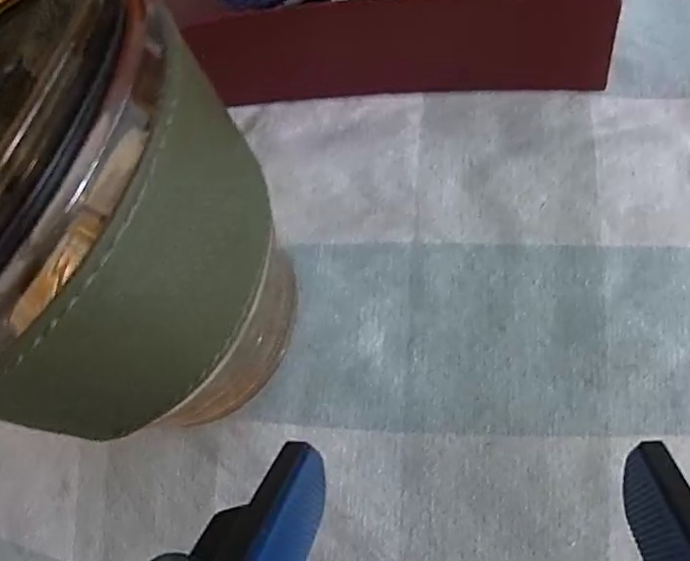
| camera proximity the tray seen at (430, 51) vs point (654, 315) | point (654, 315) |
| nearer to lens (point (449, 539) / point (295, 358)) | point (449, 539) |
| point (687, 551) depth from viewpoint | 7.0 centimetres |
| range to point (334, 52) | 17.4 centimetres |
| range point (334, 52) to the tray seen at (430, 51) | 2.9 centimetres |
